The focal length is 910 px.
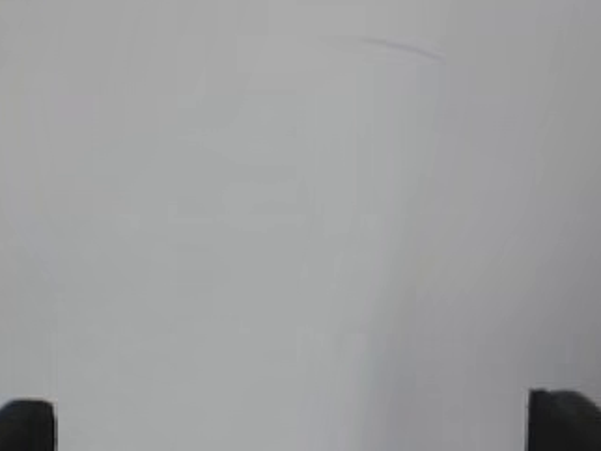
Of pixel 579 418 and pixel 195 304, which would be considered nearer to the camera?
pixel 579 418

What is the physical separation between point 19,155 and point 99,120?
0.036 m

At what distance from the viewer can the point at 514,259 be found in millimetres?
321

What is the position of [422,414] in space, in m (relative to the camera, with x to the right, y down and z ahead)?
(0.042, 0.064, 0.308)

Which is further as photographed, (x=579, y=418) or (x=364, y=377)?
(x=364, y=377)

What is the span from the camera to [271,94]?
36.3cm

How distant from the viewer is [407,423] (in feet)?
1.011

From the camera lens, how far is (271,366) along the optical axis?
325 millimetres

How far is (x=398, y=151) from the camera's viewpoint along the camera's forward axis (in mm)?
344

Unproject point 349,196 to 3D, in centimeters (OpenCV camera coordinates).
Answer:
(1.8, -1.1, 34.1)

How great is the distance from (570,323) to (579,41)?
10.8 centimetres

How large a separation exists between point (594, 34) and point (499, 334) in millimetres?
120

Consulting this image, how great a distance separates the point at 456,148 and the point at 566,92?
0.146ft

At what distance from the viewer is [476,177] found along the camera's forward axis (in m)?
0.334

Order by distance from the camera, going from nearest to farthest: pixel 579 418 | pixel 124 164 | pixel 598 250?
1. pixel 579 418
2. pixel 598 250
3. pixel 124 164

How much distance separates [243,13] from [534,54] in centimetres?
11.8

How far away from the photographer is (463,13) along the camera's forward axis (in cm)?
35.9

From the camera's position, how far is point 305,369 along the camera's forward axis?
322 millimetres

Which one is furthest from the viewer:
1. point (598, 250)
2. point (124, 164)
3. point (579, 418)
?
point (124, 164)

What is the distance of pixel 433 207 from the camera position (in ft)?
1.094

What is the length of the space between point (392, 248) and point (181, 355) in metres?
0.086

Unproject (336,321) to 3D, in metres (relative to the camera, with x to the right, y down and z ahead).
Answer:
(0.013, 0.034, 0.326)

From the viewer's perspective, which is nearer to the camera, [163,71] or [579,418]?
[579,418]
